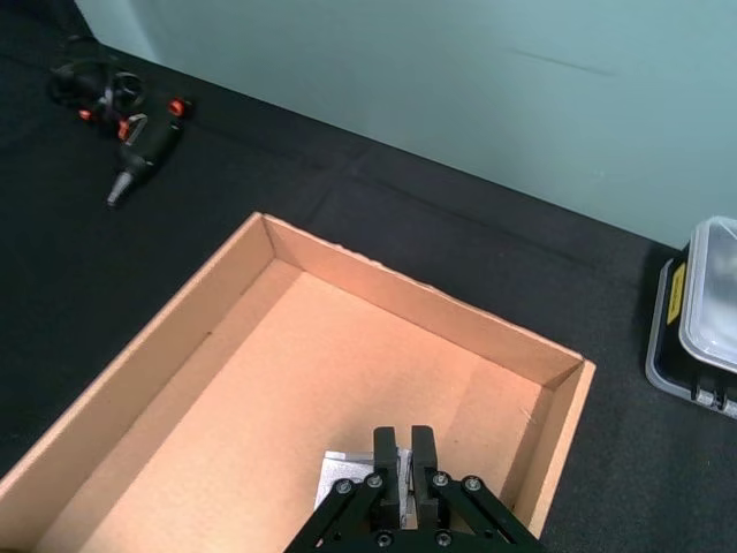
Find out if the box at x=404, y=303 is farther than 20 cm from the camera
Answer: yes
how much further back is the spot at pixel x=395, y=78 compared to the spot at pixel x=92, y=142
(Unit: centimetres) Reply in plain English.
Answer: That's about 27.3 cm.
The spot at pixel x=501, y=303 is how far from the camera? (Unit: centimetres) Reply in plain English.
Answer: Depth: 28.0 cm.
